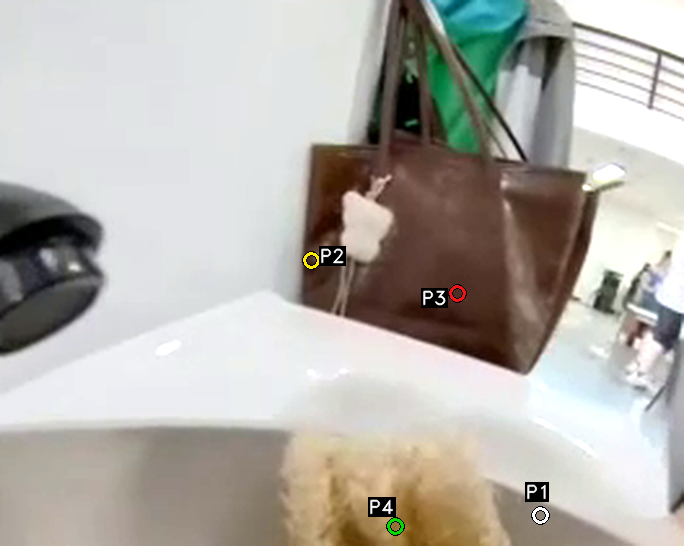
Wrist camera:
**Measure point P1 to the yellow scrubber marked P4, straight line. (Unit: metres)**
0.047 m

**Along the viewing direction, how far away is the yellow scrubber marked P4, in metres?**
0.097 m

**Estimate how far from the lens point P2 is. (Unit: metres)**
0.542 m

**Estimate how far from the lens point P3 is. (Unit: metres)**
0.481 m

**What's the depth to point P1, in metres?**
0.097 m

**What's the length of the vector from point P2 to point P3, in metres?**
0.195 m

